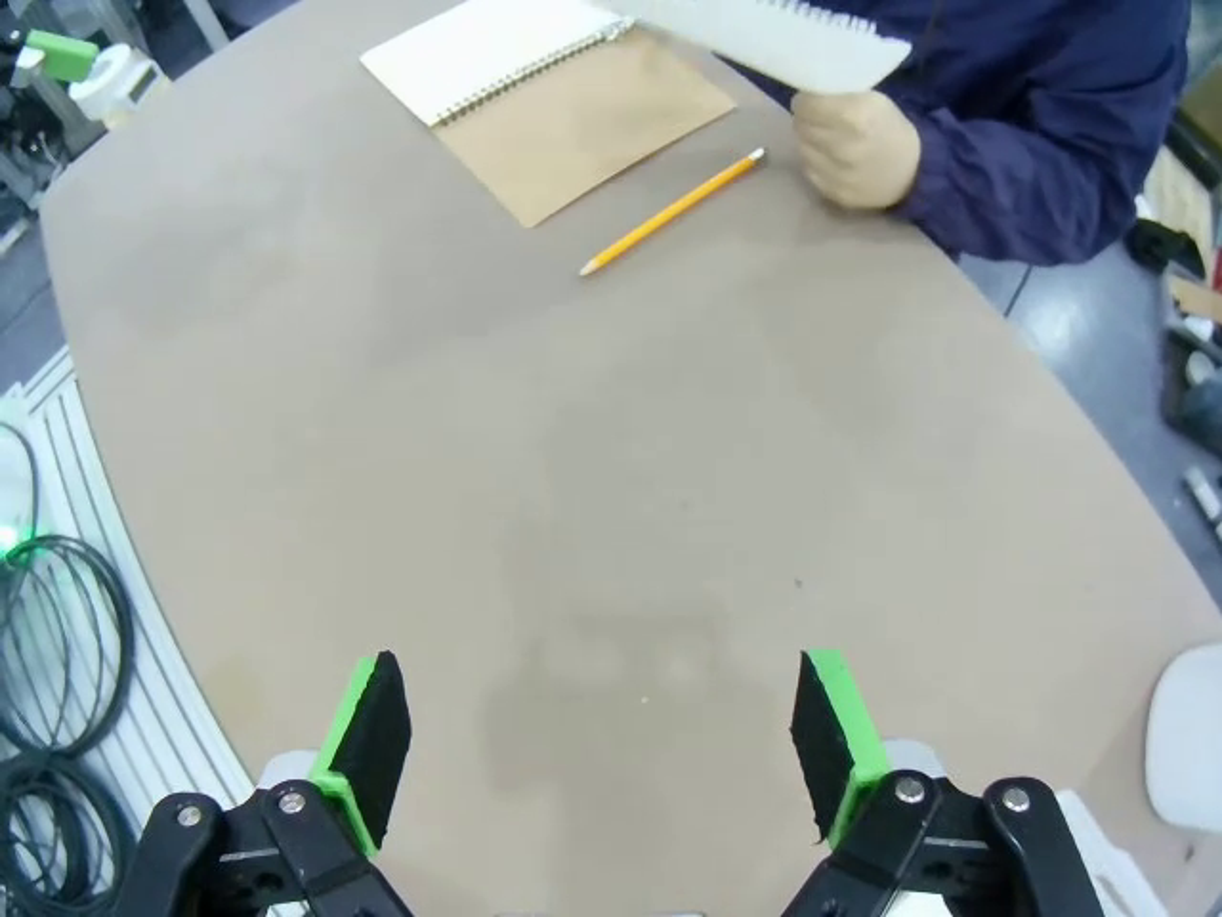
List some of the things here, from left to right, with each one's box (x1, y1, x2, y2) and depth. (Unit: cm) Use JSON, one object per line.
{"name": "coiled black cable", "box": [0, 535, 136, 917], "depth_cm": 53.6}
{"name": "white plastic object", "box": [0, 397, 32, 556], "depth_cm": 54.5}
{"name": "white plastic object", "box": [69, 44, 170, 130], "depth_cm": 123.7}
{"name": "spiral notebook", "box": [361, 0, 733, 225], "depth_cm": 50.6}
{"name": "yellow pencil", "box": [580, 147, 766, 277], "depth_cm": 46.8}
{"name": "white plastic object", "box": [1184, 315, 1214, 342], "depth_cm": 134.5}
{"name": "white plastic object", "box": [1186, 352, 1216, 386], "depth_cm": 132.3}

